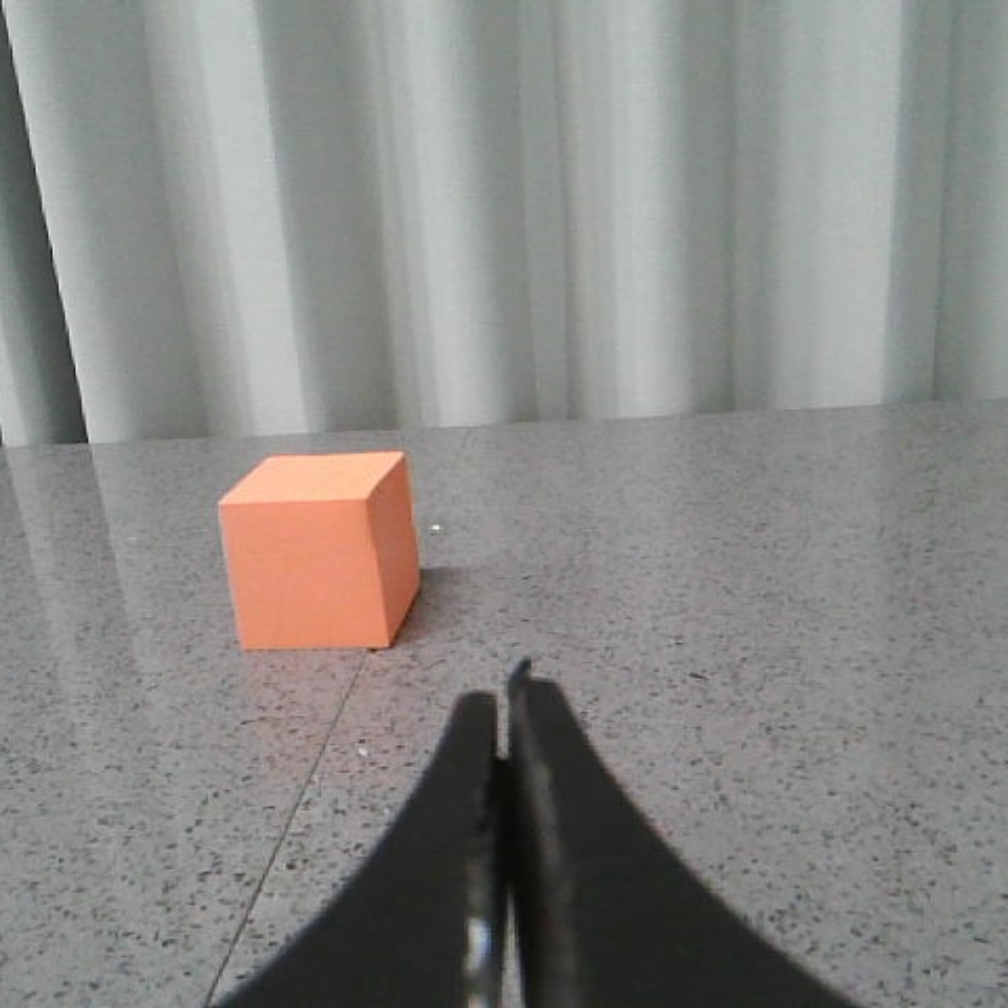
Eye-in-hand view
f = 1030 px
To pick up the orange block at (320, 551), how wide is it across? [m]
0.082 m
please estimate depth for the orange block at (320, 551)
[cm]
39.1 cm
